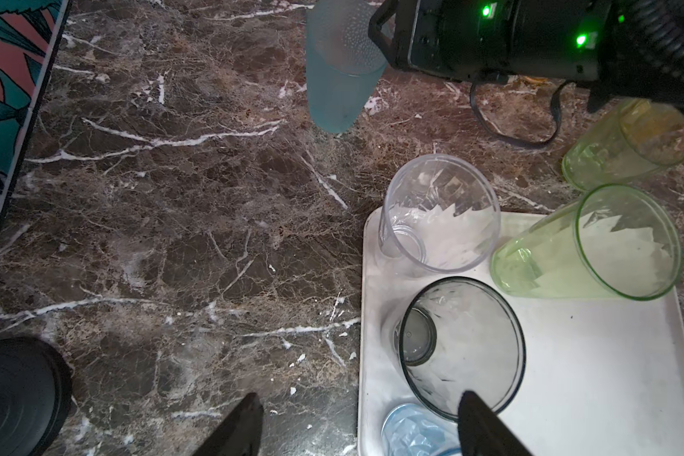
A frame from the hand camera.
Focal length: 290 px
Am I to the right of the tray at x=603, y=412, meaning I should slide left?

nope

How far should the fingers shift up or down, in the wrist frame, to be in line with the tray? (Unit: inches)

down 8.4

Give the along-axis distance from the fingertip plane to the tray. (Unit: inches) Just the number.

5.6

